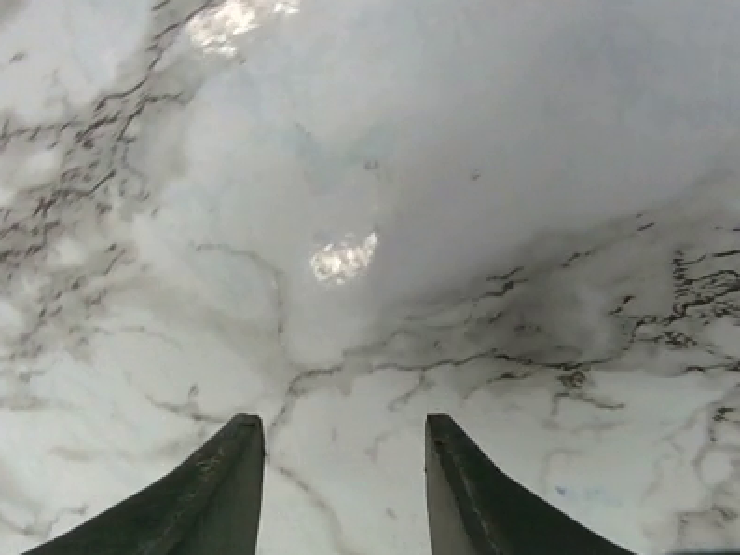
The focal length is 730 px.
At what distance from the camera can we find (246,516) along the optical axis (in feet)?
0.405

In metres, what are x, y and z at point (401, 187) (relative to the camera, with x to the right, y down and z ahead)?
(0.006, -0.018, 0.148)

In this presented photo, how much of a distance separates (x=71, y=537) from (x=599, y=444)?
115 mm

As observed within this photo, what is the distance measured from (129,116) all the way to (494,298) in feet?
0.294

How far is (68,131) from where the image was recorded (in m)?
0.174

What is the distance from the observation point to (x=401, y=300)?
0.530 feet

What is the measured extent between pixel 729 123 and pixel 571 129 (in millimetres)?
25

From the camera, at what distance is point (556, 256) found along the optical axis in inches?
5.62

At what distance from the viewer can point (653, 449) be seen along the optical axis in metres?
0.155

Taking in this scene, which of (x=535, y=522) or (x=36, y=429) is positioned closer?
(x=535, y=522)

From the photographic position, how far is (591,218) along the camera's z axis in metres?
0.137

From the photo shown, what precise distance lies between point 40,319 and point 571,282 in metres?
0.152

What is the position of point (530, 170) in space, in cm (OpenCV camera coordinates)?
(3.0, -2.0, 13.7)

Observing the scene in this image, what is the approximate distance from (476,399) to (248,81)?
85 millimetres

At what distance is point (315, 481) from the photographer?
0.661ft

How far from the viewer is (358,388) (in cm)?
17.9

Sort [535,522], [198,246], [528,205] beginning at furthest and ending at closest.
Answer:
1. [198,246]
2. [528,205]
3. [535,522]

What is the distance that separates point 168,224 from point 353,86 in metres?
0.061

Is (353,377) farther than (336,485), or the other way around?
(336,485)

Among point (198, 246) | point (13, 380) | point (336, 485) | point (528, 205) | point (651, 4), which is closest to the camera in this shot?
point (651, 4)

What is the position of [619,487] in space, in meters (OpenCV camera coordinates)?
(0.057, 0.048, 0.163)

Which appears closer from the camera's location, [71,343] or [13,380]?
[71,343]

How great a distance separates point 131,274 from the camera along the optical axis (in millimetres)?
189
